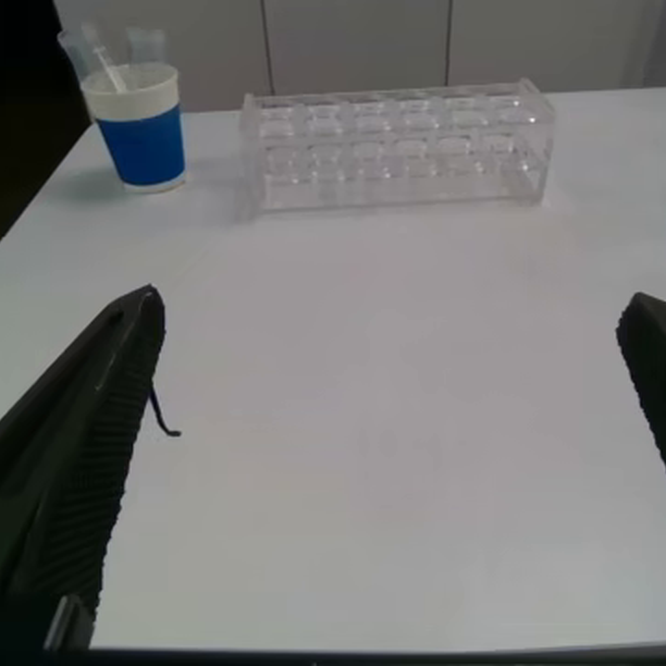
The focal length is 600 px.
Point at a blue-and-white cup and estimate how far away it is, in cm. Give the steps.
Location: (137, 113)
Endpoints: (128, 65), (139, 192)
Size in pixels = sqrt((139 - 128)^2 + (192 - 65)^2) = 127 px
True size: about 10.6 cm
Depth = focal length * true size / size in pixels = 600 * 10.6 / 127 = 50.1 cm
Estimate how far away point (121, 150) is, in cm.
49.6
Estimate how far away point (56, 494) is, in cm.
7.4
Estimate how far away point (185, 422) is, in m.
0.322
